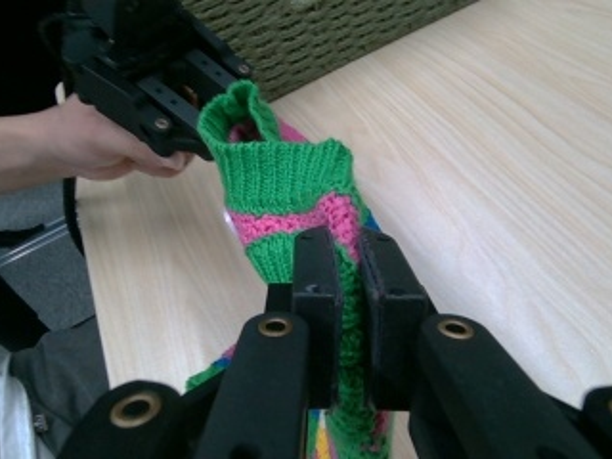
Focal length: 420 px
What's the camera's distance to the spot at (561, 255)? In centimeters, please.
roughly 25.9 centimeters
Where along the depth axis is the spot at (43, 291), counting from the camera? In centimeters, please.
roughly 117.5 centimeters
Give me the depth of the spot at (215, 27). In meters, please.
roughly 0.333 meters
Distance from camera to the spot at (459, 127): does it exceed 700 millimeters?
no
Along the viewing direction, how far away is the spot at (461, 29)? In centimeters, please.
roughly 40.4 centimeters
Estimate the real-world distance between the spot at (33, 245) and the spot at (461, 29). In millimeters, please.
roughly 1369 millimeters
